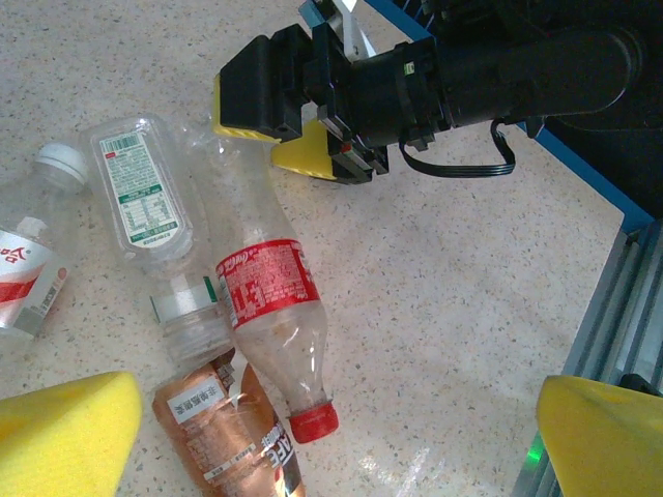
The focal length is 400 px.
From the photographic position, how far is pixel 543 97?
0.18 metres

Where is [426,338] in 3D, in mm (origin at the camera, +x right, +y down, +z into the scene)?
(79, 75, 335)

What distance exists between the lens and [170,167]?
26.0cm

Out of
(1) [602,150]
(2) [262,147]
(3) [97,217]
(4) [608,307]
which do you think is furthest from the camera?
(1) [602,150]

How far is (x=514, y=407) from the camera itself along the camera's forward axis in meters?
0.33

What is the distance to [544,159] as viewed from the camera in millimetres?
454

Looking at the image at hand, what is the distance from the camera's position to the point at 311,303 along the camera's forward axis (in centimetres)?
26.3

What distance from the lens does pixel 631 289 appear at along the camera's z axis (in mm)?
429

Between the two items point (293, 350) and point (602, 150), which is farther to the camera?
point (602, 150)

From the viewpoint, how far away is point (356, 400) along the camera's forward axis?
301 mm

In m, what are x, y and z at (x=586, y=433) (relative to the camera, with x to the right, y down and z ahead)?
(0.049, 0.035, 0.076)

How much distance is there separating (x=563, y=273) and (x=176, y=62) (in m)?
0.42

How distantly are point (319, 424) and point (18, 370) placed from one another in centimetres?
19.3

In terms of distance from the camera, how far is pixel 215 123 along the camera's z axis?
0.25 meters

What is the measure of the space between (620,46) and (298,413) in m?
0.24

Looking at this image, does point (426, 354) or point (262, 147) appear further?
point (262, 147)

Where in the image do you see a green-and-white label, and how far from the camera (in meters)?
[140, 192], 0.252 meters

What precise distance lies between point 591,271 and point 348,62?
0.33 meters
